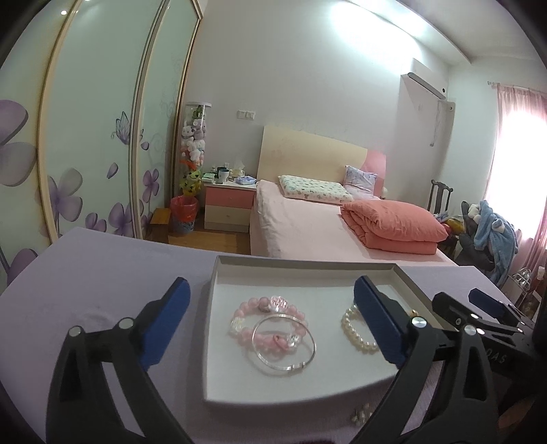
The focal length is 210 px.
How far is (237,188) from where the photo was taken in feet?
6.074

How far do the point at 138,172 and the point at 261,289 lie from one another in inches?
53.55

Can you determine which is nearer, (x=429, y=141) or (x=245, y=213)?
(x=245, y=213)

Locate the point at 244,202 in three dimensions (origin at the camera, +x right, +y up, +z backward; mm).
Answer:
(-260, 192, -1911)

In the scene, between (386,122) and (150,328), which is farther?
(386,122)

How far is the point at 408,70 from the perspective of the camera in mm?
1732

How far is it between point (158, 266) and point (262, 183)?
180.1 cm

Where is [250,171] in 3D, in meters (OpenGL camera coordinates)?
(-0.237, 0.540, -2.156)

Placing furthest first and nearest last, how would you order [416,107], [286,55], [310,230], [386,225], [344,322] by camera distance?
[416,107] → [286,55] → [310,230] → [386,225] → [344,322]

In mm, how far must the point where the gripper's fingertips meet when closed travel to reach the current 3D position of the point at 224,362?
126

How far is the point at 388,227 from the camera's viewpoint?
1.107 m

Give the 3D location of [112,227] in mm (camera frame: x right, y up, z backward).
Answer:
(-971, -28, -1005)

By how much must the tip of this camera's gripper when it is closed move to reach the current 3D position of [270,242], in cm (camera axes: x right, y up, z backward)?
(-1.4, -7.0, -98.5)

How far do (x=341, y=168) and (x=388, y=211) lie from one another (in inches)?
44.04

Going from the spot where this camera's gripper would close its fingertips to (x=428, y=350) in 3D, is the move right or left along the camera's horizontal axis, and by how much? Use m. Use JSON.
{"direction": "right", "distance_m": 0.054}

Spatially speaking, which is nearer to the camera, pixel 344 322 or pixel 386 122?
pixel 344 322

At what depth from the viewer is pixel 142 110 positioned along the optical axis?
1029 mm

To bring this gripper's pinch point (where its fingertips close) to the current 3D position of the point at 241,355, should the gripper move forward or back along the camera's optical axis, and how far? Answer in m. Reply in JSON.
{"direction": "forward", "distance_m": 0.057}

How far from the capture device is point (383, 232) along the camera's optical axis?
1109 millimetres

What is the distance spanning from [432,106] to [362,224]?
8.252 feet

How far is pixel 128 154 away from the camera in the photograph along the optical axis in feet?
3.523

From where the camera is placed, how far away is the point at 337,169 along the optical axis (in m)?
2.181

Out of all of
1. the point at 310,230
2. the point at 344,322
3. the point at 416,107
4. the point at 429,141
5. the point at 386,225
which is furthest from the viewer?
the point at 429,141

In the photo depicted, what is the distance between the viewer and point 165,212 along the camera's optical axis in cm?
164.9

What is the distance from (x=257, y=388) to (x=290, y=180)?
185.7cm

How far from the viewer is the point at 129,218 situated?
1219 millimetres

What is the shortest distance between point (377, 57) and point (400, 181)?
1675 millimetres
